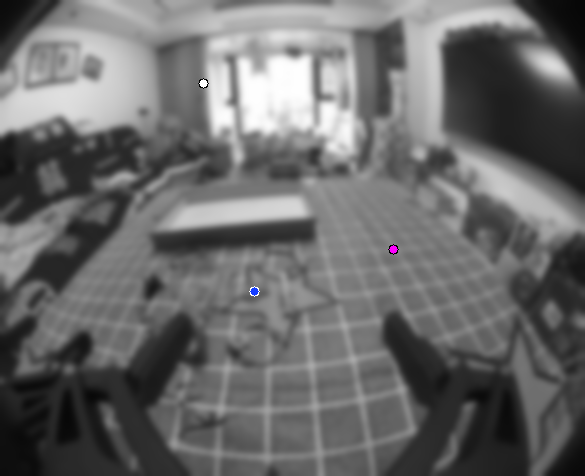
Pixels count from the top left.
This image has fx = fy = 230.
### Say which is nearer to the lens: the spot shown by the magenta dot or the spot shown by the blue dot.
The nearer one is the spot shown by the blue dot.

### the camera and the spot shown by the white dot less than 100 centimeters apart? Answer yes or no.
no

